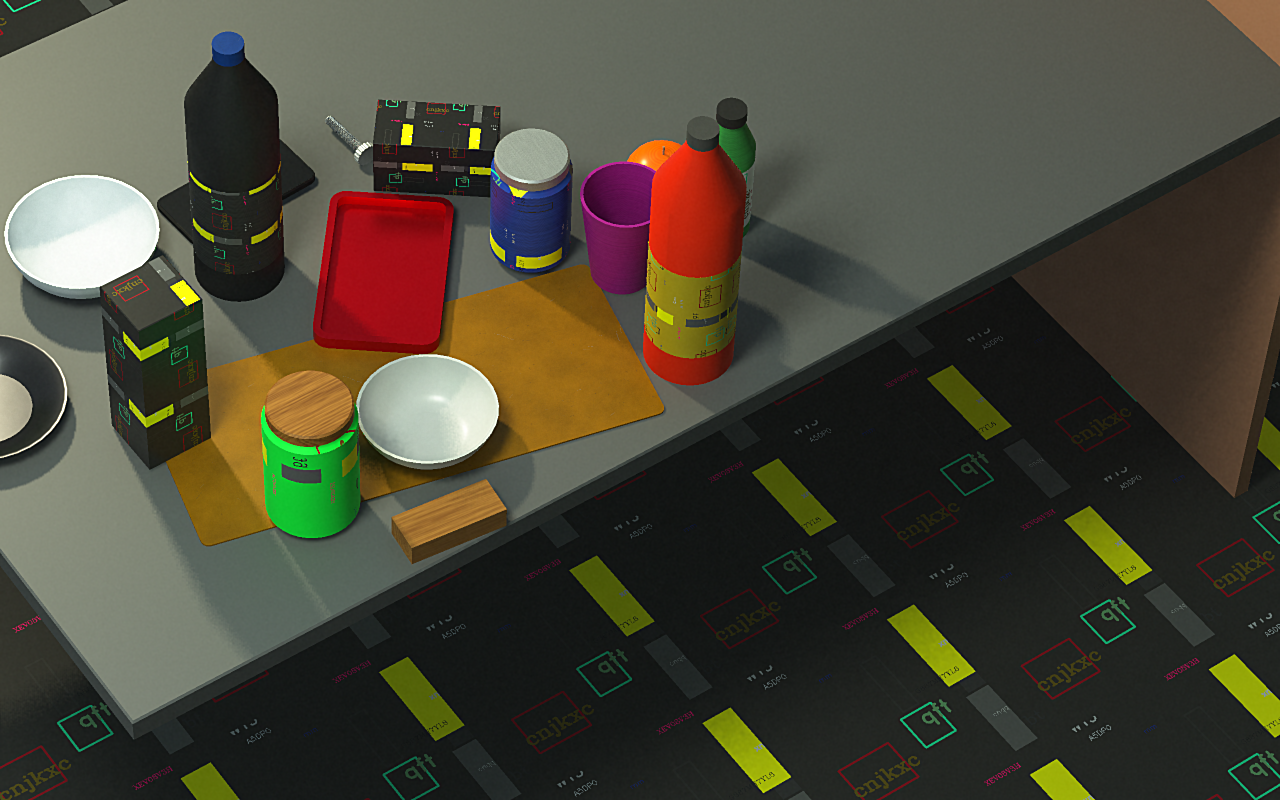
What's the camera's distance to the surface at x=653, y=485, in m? 4.89
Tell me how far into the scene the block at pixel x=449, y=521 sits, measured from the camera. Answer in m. 4.00
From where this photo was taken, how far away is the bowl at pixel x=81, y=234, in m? 4.24
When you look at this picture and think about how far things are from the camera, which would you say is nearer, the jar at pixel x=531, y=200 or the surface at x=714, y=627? jar at pixel x=531, y=200
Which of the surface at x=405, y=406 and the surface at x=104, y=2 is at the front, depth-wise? surface at x=405, y=406
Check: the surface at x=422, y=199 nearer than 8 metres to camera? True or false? True.
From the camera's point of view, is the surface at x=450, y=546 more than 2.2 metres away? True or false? True.
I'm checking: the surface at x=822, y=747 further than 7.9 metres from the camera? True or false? False.
